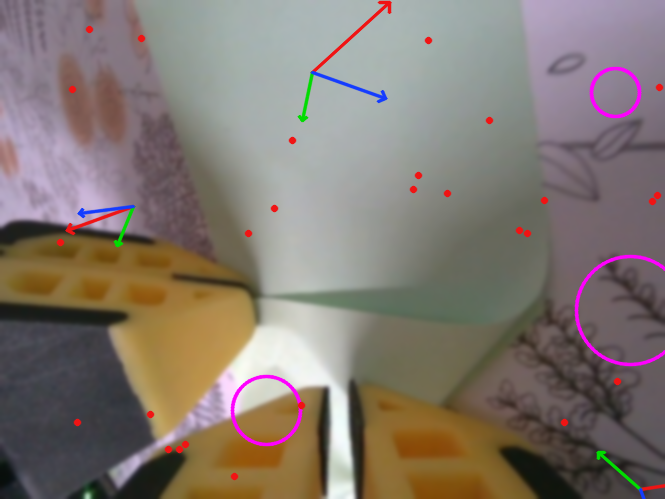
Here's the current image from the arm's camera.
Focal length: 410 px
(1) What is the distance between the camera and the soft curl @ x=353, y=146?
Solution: approx. 8.4 centimetres
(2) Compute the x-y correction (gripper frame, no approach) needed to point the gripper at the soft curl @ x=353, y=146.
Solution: right by 0.3 centimetres, then up by 5.6 centimetres
